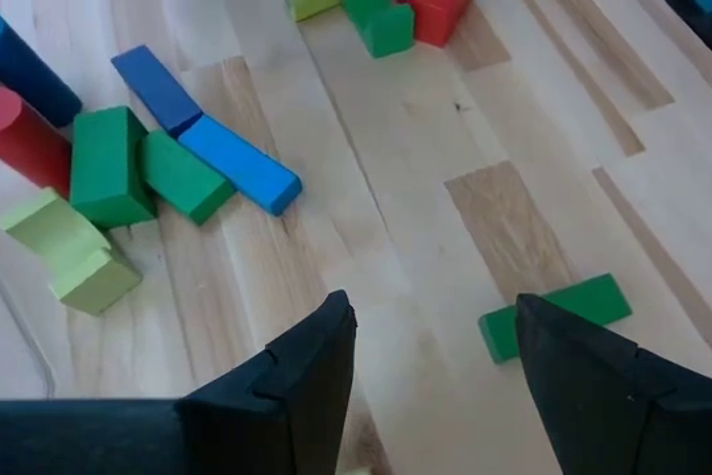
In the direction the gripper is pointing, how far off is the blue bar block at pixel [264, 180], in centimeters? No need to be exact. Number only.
14
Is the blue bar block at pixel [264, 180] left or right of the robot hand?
left
